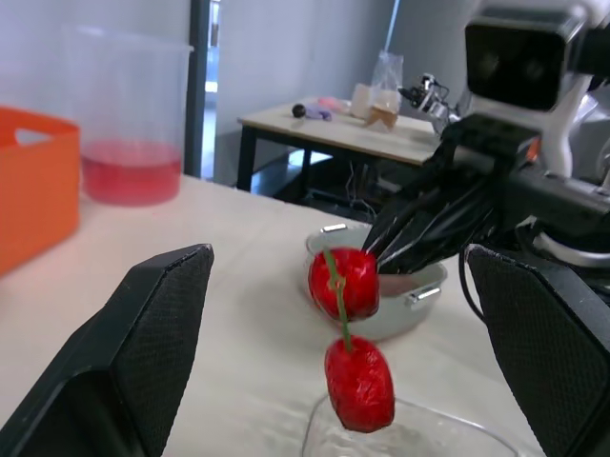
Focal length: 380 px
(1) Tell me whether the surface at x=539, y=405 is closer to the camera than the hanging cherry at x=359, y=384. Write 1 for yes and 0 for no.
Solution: 1
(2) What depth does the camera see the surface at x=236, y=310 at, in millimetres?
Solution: 439 mm
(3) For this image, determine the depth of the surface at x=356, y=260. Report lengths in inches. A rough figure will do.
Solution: 5 in
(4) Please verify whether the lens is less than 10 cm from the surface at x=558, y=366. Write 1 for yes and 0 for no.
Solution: 1
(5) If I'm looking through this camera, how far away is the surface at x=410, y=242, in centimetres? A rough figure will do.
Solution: 15 cm
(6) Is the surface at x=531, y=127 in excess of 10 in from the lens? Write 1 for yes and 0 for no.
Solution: 0
